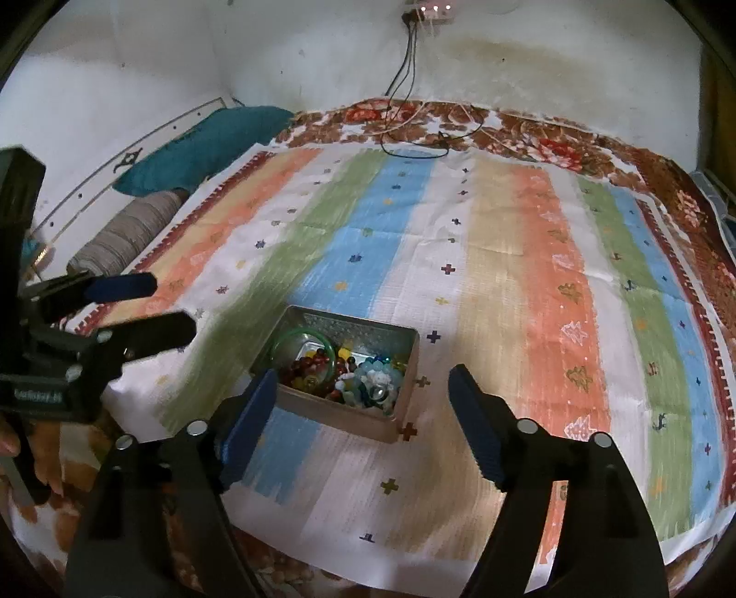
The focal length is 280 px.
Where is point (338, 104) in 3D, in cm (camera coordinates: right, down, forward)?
(-11.6, -79.8, 94.6)

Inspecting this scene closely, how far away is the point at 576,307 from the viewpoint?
0.32m

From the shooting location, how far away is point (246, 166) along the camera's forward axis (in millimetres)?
796

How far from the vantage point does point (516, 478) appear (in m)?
0.06

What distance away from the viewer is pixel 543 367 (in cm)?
27.6

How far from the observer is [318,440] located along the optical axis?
9.98 inches

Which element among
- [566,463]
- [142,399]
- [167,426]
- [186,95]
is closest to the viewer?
[566,463]

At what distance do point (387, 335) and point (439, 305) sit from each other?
0.10 meters

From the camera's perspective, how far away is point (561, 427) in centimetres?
22.5

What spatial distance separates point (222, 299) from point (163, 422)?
0.21m

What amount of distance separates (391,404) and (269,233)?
15.42 inches

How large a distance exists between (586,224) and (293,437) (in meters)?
0.63

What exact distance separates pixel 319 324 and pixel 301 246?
0.680 ft

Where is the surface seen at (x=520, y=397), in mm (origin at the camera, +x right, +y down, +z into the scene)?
(163, 103, 258)

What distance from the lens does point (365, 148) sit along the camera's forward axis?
739mm

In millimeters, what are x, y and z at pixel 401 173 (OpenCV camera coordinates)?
(78, -293, 604)

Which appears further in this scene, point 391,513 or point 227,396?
point 227,396

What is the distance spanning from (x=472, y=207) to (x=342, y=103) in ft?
2.71

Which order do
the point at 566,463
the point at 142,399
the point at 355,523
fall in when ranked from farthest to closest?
the point at 142,399
the point at 355,523
the point at 566,463

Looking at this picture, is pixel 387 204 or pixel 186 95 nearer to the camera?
pixel 387 204

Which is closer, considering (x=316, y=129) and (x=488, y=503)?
(x=488, y=503)

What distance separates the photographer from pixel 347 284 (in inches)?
15.73

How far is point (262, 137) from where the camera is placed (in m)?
0.87
